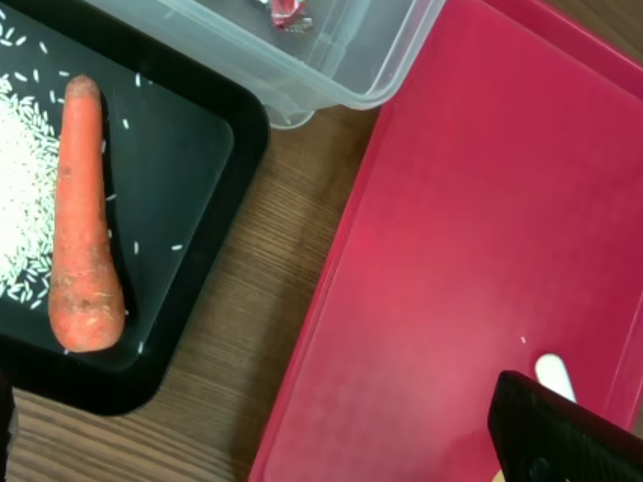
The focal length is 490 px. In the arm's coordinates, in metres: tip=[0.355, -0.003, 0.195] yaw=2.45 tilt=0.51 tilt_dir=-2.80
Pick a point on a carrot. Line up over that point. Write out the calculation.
Carrot: pixel (85, 310)
Where the gripper would land: (160, 270)
Gap right in the picture ~ -0.040 m
Gap up in the picture ~ -0.015 m
Picture right, in the arm's axes = (cos(yaw), sin(yaw)) = (cos(2.45), sin(2.45)) = (-0.770, 0.638)
Picture up, in the arm's axes = (-sin(yaw), cos(yaw)) = (-0.638, -0.770)
Move = gap right * picture right + gap up * picture up = -0.040 * (-0.770, 0.638) + (-0.015) * (-0.638, -0.770) = (0.040, -0.014) m
Target = tip + move = (0.355, -0.003) + (0.040, -0.014) = (0.395, -0.017) m
Length of the move = sqrt(0.040**2 + (-0.014)**2) = 0.042 m
Lined up already (within 0.02 m)? 0.042 >= 0.02, so no
